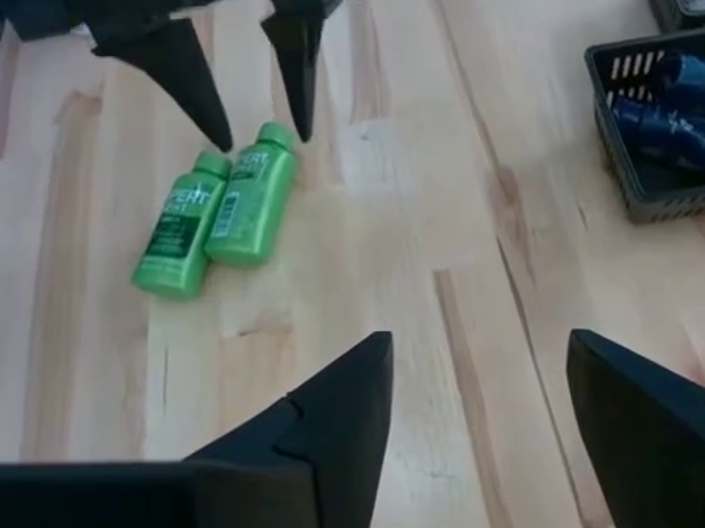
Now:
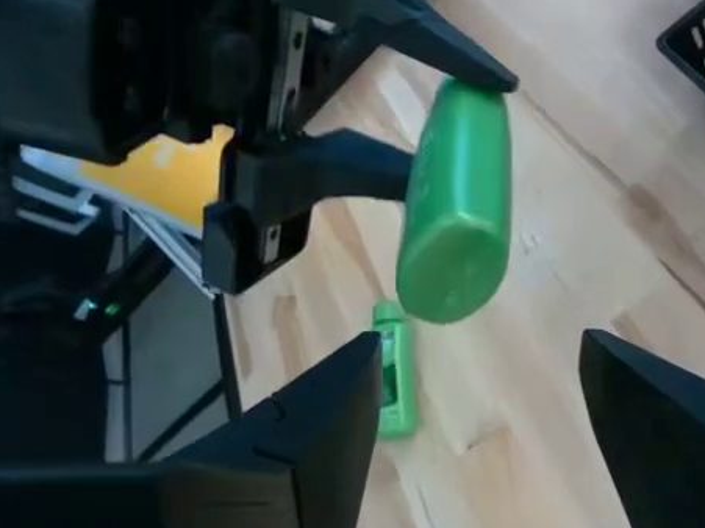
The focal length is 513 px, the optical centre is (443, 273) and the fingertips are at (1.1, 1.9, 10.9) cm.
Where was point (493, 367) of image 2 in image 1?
[302, 268]
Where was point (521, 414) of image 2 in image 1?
[310, 321]
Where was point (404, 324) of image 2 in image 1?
[228, 184]
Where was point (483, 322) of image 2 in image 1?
[312, 222]
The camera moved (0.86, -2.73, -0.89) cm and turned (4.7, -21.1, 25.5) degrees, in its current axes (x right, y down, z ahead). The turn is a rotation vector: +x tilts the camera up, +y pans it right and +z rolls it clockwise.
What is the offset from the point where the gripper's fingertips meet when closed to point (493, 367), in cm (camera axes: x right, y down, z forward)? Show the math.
Same point in image 1: (302, 268)
Lens distortion: small
Without the rotation = (302, 268) rotated by (-4.7, 21.1, -25.5) degrees = (509, 327)
Parallax in y = 327 - 367 = -40 px
Pixels from centre = 327 - 273 = 54 px
Depth = (focal length × move down - pixels from centre × move ahead) / parallax = (513 × (-2.73) - 54 × (-0.89)) / (-40) = (-1400.49 - (-48.06)) / (-40) = -1352.43 / (-40) = 33.8 cm
Right of the camera = (x - centre x) × depth / focal length = (493 - 443) × 33.8 / 513 = 3.3 cm
Down from the camera = (y - centre y) × depth / focal length = (367 - 273) × 33.8 / 513 = 6.2 cm
From the fingertips = (right, down, depth) - fingertips = (3.3, 6.2, 33.8) - (1.1, 1.9, 10.9) = (2.2, 4.3, 22.9) cm
Between the fingers? no
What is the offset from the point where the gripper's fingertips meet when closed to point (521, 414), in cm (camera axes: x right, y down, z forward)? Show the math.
Same point in image 1: (310, 321)
Lens distortion: small
Without the rotation = (310, 321) rotated by (-4.7, 21.1, -25.5) degrees = (538, 373)
Parallax in y = 373 - 414 = -41 px
Pixels from centre = 373 - 273 = 100 px
Depth = (focal length × move down - pixels from centre × move ahead) / parallax = (513 × (-2.73) - 100 × (-0.89)) / (-41) = (-1400.49 - (-89)) / (-41) = -1311.49 / (-41) = 32.0 cm
Right of the camera = (x - centre x) × depth / focal length = (521 - 443) × 32.0 / 513 = 4.9 cm
Down from the camera = (y - centre y) × depth / focal length = (414 - 273) × 32.0 / 513 = 8.8 cm
From the fingertips = (right, down, depth) - fingertips = (4.9, 8.8, 32.0) - (1.1, 1.9, 10.9) = (3.8, 6.9, 21.1) cm
Between the fingers? no
